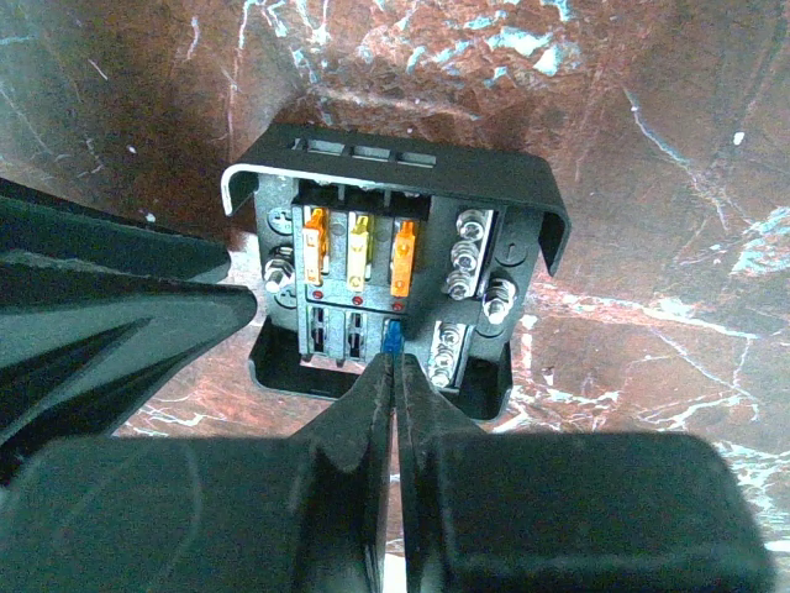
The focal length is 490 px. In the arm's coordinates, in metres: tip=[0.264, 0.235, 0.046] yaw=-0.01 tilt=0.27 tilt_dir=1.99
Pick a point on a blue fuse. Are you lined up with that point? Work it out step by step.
Blue fuse: at (391, 329)
Spot straight below the gripper: (384, 337)
Error right in the picture ≈ 0.002 m
Error up in the picture ≈ 0.006 m
Picture right, in the arm's axes = (cos(yaw), sin(yaw)) = (cos(-0.01), sin(-0.01)) = (1.000, -0.010)
Picture up, in the arm's axes = (-sin(yaw), cos(yaw)) = (0.010, 1.000)
Move = error right * picture right + error up * picture up = 0.002 * (1.000, -0.010) + 0.006 * (0.010, 1.000) = (0.002, 0.006) m
Goal = tip + move = (0.264, 0.235) + (0.002, 0.006) = (0.266, 0.241) m
Length of the move = sqrt(0.002^2 + 0.006^2) = 0.006 m
Lined up (within 0.02 m)? 0.006 < 0.02, so yes
